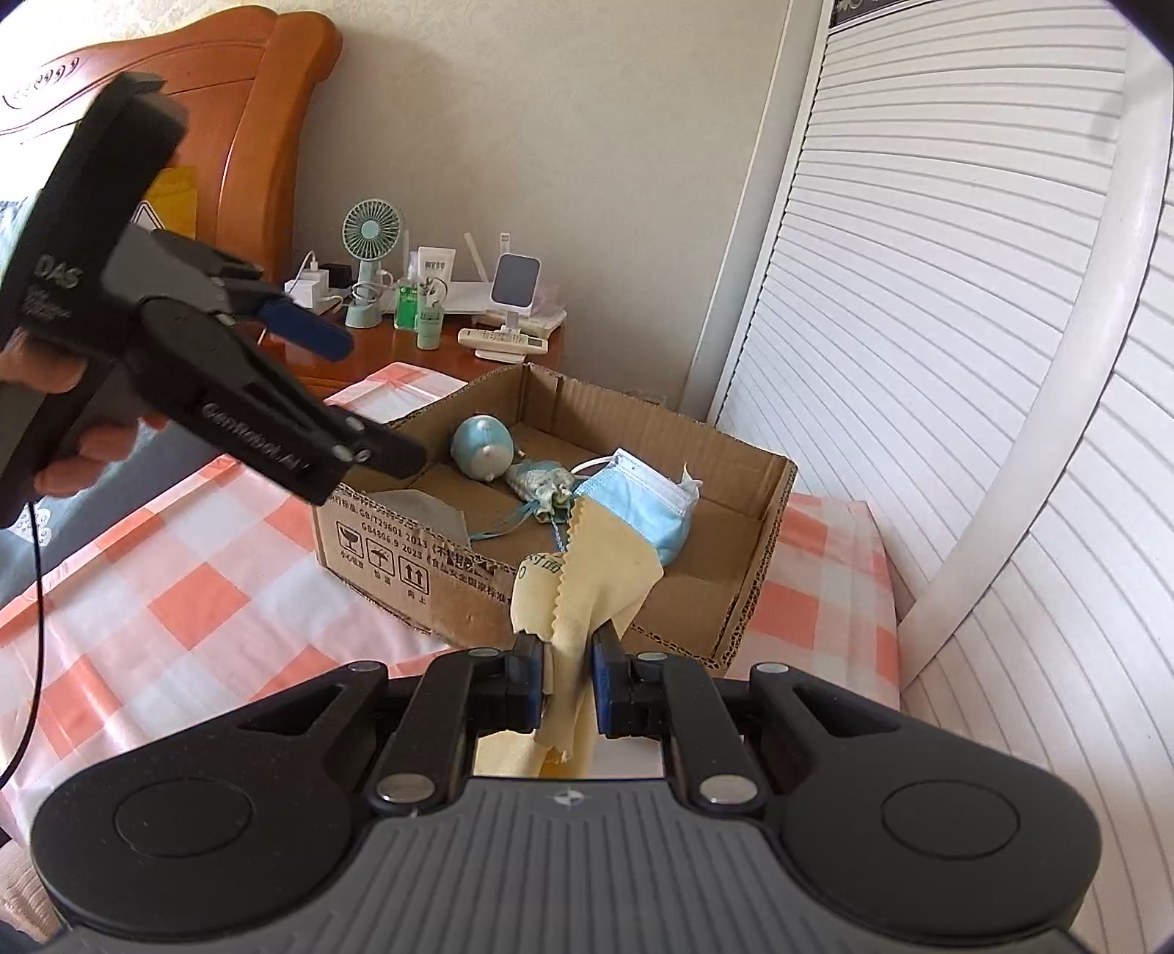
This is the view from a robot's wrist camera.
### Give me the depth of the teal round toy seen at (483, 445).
about 15.4 inches

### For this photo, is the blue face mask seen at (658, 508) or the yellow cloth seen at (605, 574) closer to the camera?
the yellow cloth

